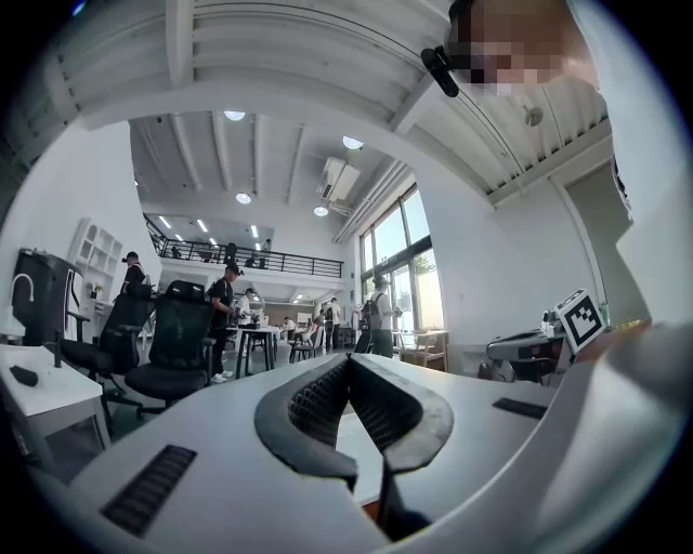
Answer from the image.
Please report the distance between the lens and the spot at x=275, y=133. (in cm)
I'd estimate 414.9 cm.
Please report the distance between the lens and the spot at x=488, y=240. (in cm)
I'd estimate 211.4 cm.
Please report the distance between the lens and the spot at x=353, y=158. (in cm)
I'd estimate 484.4 cm.
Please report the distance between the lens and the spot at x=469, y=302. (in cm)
I'd estimate 234.6 cm.
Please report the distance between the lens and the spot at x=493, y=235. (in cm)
I'd estimate 204.5 cm.
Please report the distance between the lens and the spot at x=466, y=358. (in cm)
I'd estimate 208.6 cm.
